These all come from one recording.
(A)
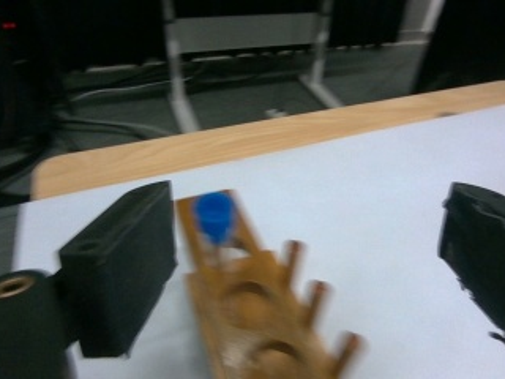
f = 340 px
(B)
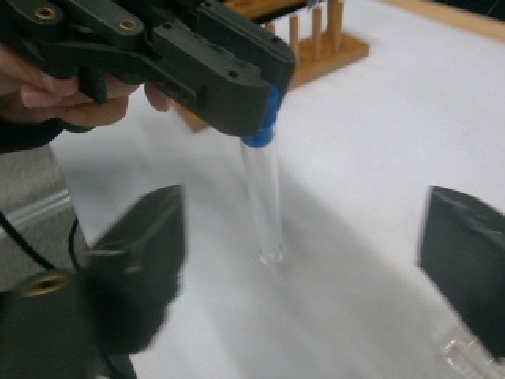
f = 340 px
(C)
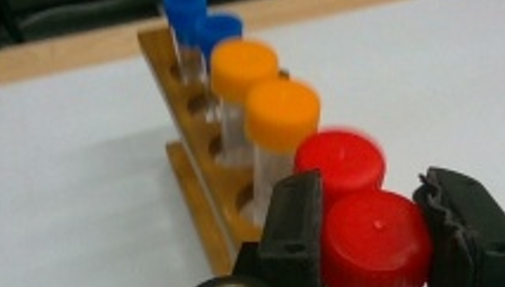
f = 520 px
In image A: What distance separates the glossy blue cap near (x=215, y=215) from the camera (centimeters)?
Approximately 14.2cm.

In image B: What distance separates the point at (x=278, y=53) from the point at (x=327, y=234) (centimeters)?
Approximately 16.4cm.

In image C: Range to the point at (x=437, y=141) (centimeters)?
Approximately 32.1cm.

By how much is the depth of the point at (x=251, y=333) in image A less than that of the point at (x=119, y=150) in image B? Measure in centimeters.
20.5cm.

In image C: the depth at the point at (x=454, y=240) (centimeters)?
Approximately 7.5cm.

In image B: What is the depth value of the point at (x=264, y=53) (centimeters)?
Approximately 11.3cm.

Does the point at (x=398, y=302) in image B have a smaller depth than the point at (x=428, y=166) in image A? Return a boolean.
True

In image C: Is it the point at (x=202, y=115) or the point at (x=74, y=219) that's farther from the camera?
The point at (x=74, y=219).

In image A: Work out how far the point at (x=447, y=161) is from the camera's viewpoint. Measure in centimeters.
Approximately 38.1cm.

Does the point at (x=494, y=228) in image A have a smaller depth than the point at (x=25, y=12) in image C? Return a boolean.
True

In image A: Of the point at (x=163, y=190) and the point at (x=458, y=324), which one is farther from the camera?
The point at (x=458, y=324).

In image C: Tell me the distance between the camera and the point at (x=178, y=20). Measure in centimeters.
Approximately 20.9cm.

